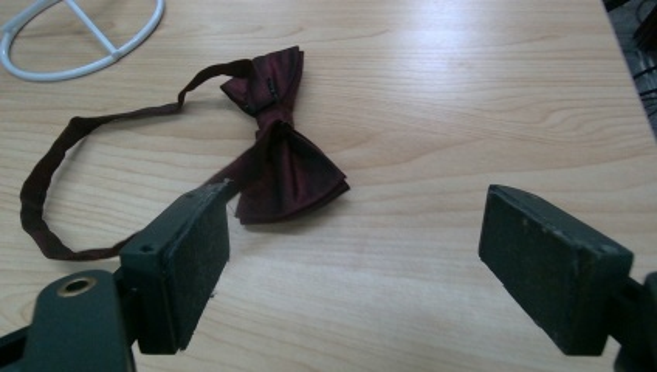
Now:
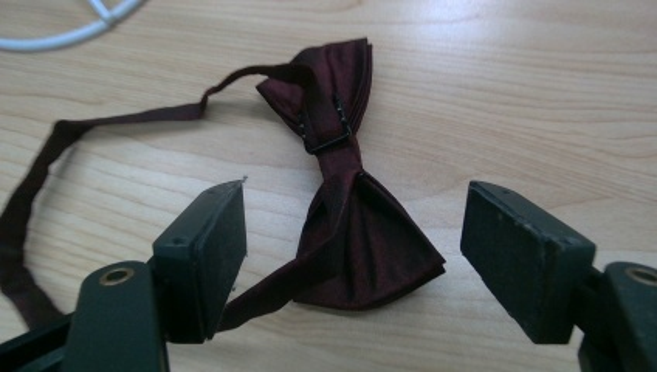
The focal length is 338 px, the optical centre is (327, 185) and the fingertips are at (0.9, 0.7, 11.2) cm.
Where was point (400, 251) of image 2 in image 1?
[316, 175]
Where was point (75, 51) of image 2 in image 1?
[89, 78]
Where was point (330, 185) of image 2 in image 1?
[263, 132]
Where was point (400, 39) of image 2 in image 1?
[329, 50]
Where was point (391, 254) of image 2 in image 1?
[309, 178]
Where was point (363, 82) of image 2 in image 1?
[294, 74]
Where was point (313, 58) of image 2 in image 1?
[260, 62]
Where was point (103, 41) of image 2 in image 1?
[110, 69]
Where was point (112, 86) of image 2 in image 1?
[115, 98]
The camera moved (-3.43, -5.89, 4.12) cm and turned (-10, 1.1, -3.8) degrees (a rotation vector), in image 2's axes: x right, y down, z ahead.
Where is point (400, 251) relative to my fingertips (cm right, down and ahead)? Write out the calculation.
In image 1: (316, 175)
Lens distortion: small
Without the rotation = (316, 175) rotated by (10, -1.1, 3.8) degrees = (312, 114)
Shift in y = 114 - 251 = -137 px
Pixels from centre = 114 - 185 = -71 px
Depth = (focal length * move down - pixels from centre * move ahead) / shift = (338 * (-5.89) - (-71) * 4.12) / (-137) = (-1990.82 - (-292.52)) / (-137) = -1698.3 / (-137) = 12.4 cm
Right of the camera = (x - centre x) * depth / focal length = (400 - 327) * 12.4 / 338 = 2.7 cm
Down from the camera = (y - centre y) * depth / focal length = (251 - 185) * 12.4 / 338 = 2.4 cm
Offset = (right, down, depth) - fingertips = (2.7, 2.4, 12.4) - (0.9, 0.7, 11.2) = (1.8, 1.7, 1.2) cm
Is that point where the fingertips would close? no
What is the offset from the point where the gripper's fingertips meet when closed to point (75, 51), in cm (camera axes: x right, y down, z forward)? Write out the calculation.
In image 1: (89, 78)
Lens distortion: small
Without the rotation = (89, 78) rotated by (10, -1.1, 3.8) degrees = (70, -12)
Shift in y = -12 - 51 = -63 px
Pixels from centre = -12 - 185 = -197 px
Depth = (focal length * move down - pixels from centre * move ahead) / shift = (338 * (-5.89) - (-197) * 4.12) / (-63) = (-1990.82 - (-811.64)) / (-63) = -1179.18 / (-63) = 18.7 cm
Right of the camera: about -14.1 cm
Down from the camera: about -7.5 cm
Offset = (right, down, depth) - fingertips = (-14.1, -7.5, 18.7) - (0.9, 0.7, 11.2) = (-15.0, -8.2, 7.5) cm
Is that point where the fingertips would close? no
